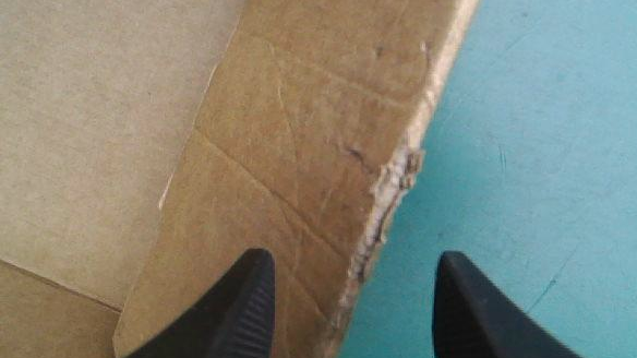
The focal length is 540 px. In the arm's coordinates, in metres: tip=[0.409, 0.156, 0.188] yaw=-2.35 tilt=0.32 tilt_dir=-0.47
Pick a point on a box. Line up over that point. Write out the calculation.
Box: pixel (221, 79)
Where the gripper would land: (353, 288)
Gap right in the image ≈ -0.060 m
Gap up in the image ≈ 0.052 m
Image right, in the arm's axes = (cos(yaw), sin(yaw)) = (cos(-2.35), sin(-2.35)) = (-0.703, -0.711)
Image up, in the arm's axes = (-sin(yaw), cos(yaw)) = (0.711, -0.703)
Move = gap right × image right + gap up × image up = -0.060 × (-0.703, -0.711) + 0.052 × (0.711, -0.703) = (0.079, 0.006) m
New position = tip + move = (0.409, 0.156) + (0.079, 0.006) = (0.488, 0.162) m
Distance to move = √(0.079² + 0.006²) = 0.079 m
Lined up before moving (within 0.02 m)? 0.079 ≥ 0.02, so no
